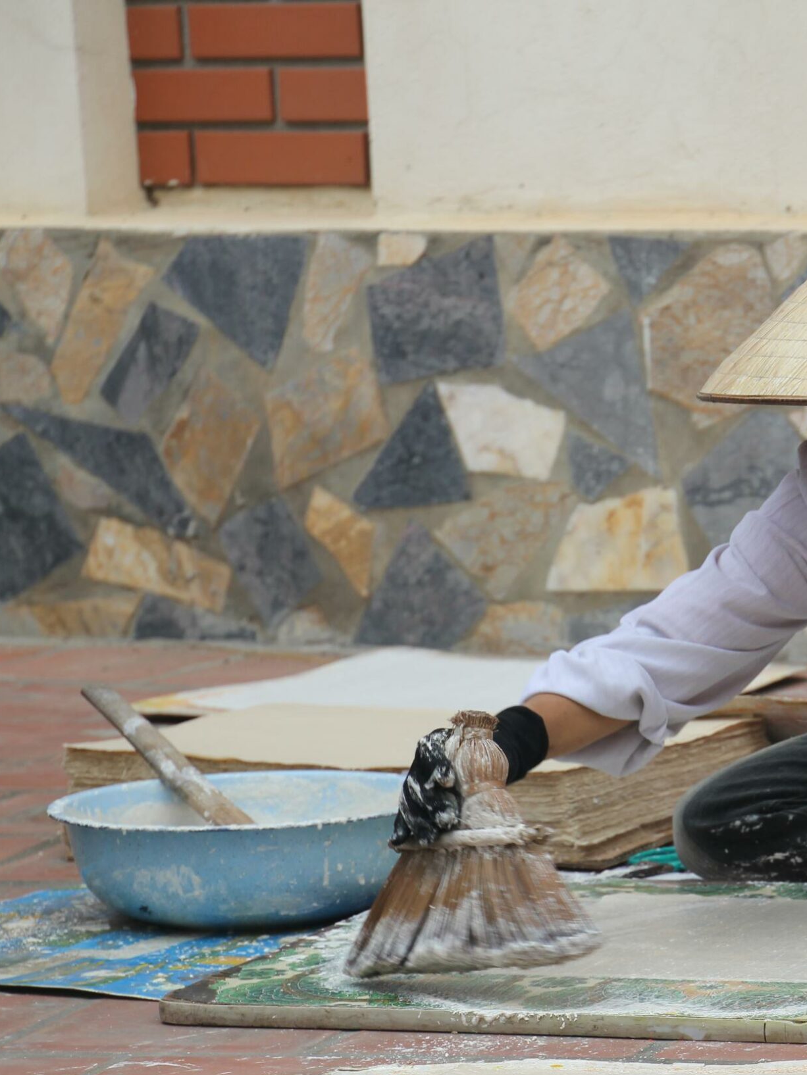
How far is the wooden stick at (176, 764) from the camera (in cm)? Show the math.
Edges: (87, 686), (233, 825)
Actual size ≈ 29.6 cm
Apparent size = √((233 - 87)² + (825 - 686)²) = 202 px
Focal length ≈ 4360 px
Distance = focal length · actual size / apparent size = 4360 · 29.6 / 202 = 638.9 cm
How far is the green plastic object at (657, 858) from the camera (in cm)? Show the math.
Edges: (628, 860), (687, 870)
Actual size ≈ 9.5 cm
Apparent size = √((687 - 628)² + (870 - 860)²) = 60 px
Distance = focal length · actual size / apparent size = 4360 · 9.5 / 60 = 690.3 cm
